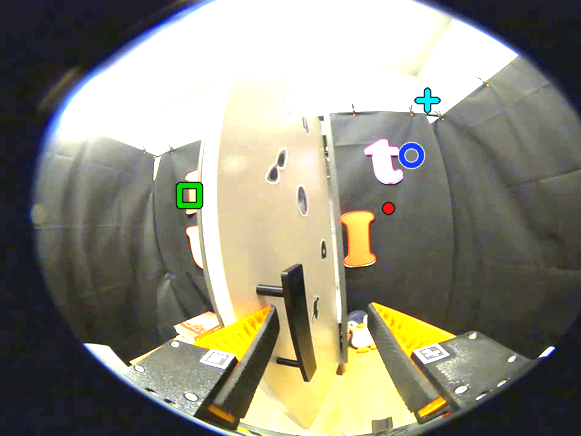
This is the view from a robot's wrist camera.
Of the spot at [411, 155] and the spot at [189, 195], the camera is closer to the spot at [411, 155].
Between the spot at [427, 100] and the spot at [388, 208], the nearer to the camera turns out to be the spot at [388, 208].
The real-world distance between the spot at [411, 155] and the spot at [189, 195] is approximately 1317 mm.
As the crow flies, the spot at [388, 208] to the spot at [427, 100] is 1522 mm.
